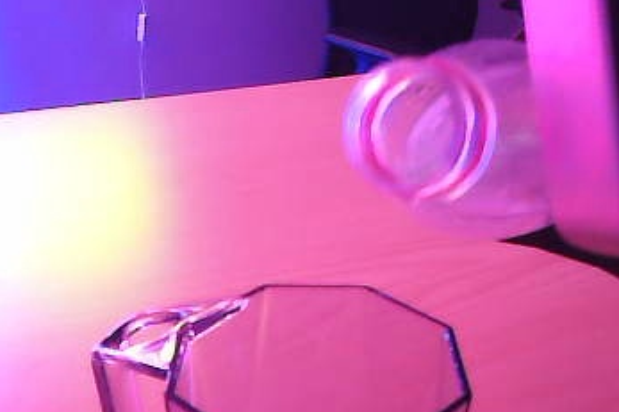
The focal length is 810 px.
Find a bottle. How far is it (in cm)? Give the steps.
Location: (439, 131)
Edges: (350, 159), (536, 132)
Apparent size = sqrt((536 - 350)^2 + (159 - 132)^2) = 188 px
Real size ≈ 4.7 cm
Depth = focal length * real size / apparent size = 810 * 4.7 / 188 = 20.2 cm
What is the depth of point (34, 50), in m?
1.847
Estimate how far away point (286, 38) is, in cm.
208.5
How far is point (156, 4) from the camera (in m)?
1.915
